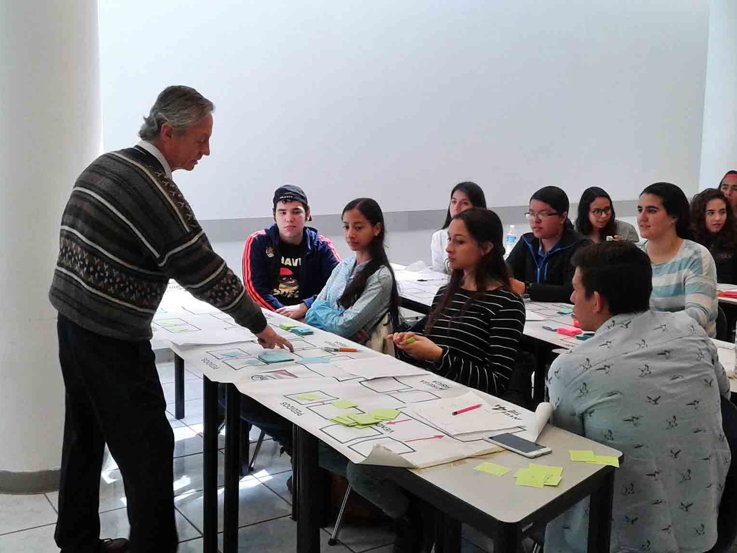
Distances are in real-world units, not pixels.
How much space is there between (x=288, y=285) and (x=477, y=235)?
5.06 feet

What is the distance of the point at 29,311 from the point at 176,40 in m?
2.57

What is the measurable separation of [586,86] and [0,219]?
18.3ft

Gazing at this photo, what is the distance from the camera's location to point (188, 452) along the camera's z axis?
369 centimetres

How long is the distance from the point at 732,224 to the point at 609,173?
99.1 inches

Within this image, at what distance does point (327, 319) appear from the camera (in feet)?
10.7

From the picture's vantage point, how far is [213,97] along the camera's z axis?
5.19 meters

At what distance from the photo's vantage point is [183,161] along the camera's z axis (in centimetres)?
238

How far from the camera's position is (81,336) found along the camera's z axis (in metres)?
2.24

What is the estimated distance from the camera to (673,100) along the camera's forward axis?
7.66 m

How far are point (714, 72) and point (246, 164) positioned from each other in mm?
4250

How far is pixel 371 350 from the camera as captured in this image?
2776 mm

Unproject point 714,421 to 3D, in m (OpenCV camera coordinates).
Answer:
(0.85, 0.36, 1.89)

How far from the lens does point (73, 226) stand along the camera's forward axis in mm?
2211

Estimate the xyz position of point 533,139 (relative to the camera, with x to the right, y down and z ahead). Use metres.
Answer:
(1.48, -1.22, 6.84)

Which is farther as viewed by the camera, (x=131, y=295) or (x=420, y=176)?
(x=420, y=176)

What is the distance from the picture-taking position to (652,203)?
11.3 feet

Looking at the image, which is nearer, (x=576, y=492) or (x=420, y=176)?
(x=576, y=492)

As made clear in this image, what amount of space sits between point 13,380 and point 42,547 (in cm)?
74

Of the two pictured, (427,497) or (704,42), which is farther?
(704,42)

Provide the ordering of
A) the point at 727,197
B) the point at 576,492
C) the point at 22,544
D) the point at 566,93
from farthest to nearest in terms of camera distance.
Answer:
the point at 566,93 → the point at 727,197 → the point at 22,544 → the point at 576,492

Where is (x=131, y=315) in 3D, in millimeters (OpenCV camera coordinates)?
(-699, 115, 2229)

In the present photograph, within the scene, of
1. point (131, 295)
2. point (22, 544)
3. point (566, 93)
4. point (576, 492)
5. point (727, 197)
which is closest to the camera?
point (576, 492)
